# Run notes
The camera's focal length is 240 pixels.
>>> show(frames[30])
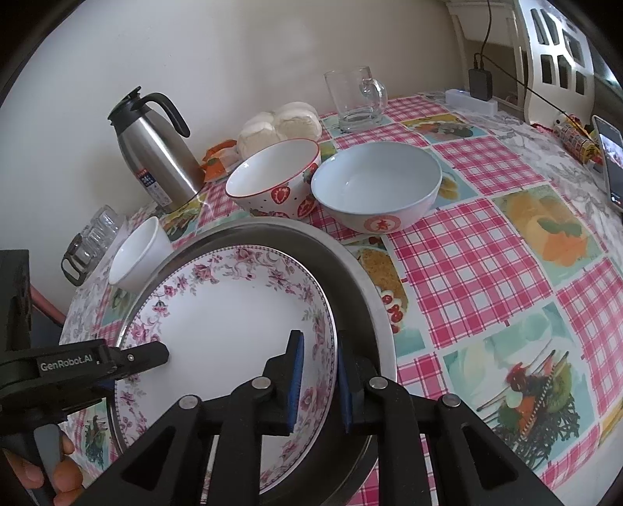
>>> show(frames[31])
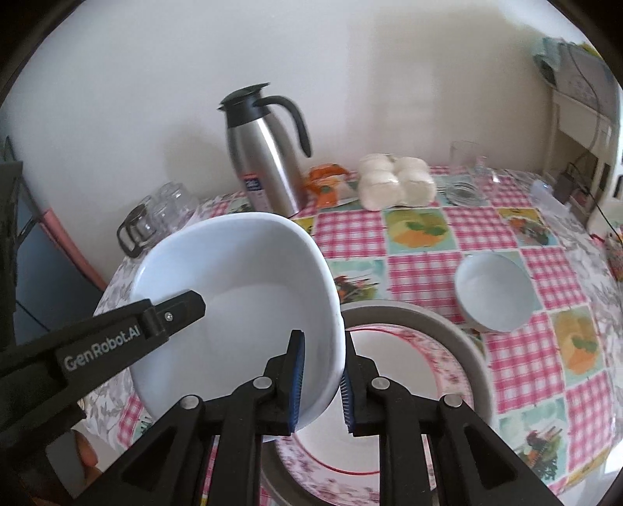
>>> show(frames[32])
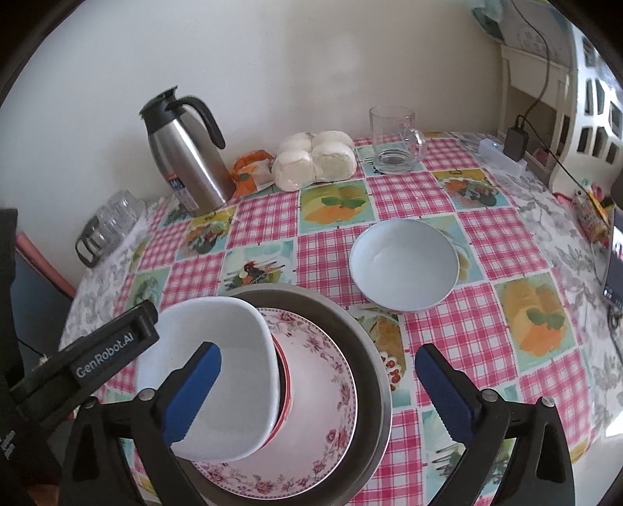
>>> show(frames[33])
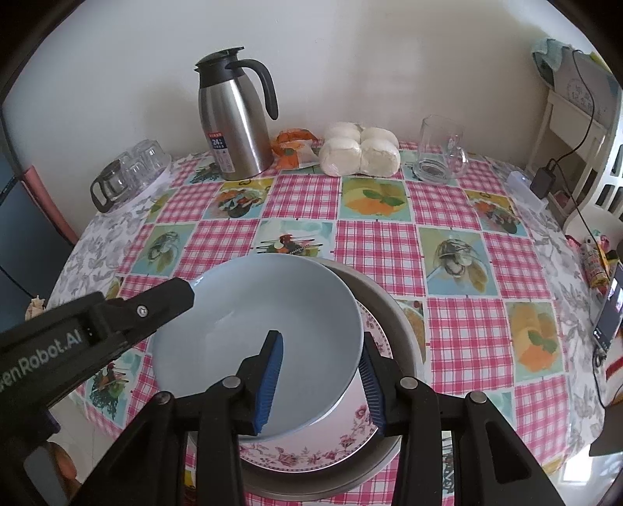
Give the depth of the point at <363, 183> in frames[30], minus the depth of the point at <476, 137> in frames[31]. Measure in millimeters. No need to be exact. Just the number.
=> -222
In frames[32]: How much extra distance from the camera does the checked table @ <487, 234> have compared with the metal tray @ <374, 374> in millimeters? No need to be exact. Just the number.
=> 108
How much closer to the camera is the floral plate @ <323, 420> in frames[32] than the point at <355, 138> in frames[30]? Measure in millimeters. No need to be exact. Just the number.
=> 160
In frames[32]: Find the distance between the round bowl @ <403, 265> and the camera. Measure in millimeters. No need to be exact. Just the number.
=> 253
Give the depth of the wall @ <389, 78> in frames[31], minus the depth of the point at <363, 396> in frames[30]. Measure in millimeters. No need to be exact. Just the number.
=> 309
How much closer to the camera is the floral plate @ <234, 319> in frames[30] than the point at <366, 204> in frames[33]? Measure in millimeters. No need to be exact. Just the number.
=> 197
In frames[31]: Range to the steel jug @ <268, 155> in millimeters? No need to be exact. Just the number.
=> 387
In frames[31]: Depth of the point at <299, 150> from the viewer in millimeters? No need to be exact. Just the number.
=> 555
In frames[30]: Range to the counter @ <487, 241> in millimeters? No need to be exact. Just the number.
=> 171
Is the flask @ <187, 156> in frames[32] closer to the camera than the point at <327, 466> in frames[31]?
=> no
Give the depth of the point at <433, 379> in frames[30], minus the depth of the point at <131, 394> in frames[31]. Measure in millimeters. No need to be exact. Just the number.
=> -152
